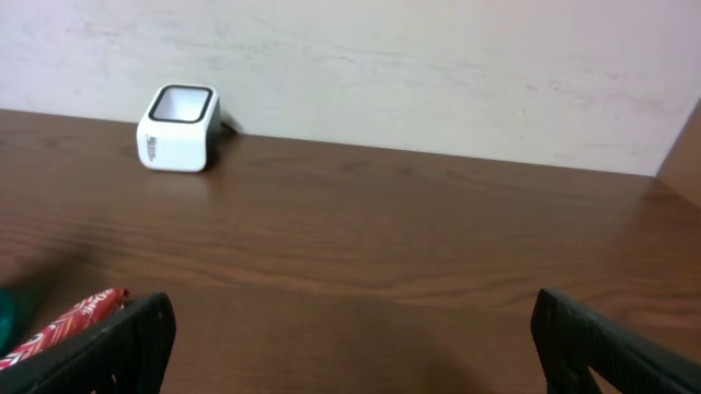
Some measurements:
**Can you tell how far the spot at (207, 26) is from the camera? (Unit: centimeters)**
52.2 centimeters from the camera.

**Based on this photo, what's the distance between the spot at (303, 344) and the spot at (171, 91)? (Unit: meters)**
Best guess: 0.407 meters.

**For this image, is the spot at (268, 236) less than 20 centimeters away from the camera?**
No.

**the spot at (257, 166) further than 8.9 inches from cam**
Yes.

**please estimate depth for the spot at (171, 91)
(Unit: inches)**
19.6 inches.

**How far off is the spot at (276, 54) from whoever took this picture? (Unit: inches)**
Maybe 21.2 inches.

